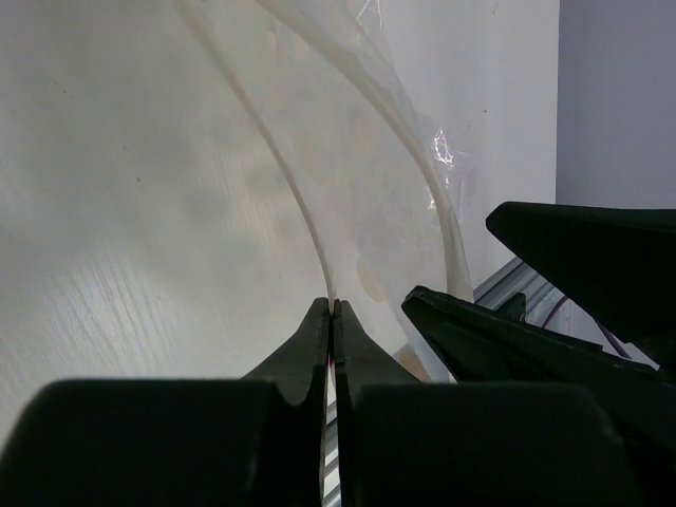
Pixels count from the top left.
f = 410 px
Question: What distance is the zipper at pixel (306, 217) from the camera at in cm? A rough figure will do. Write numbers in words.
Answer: twenty-nine centimetres

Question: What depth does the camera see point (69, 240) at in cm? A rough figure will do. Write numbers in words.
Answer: twenty centimetres

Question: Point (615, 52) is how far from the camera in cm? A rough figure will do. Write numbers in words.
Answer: fifty-seven centimetres

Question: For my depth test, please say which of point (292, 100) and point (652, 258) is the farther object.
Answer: point (292, 100)

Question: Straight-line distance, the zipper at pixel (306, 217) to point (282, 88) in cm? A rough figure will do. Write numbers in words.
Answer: nine centimetres

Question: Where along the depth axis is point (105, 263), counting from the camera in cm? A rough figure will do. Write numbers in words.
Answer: twenty-one centimetres

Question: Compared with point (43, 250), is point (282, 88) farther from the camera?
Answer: yep

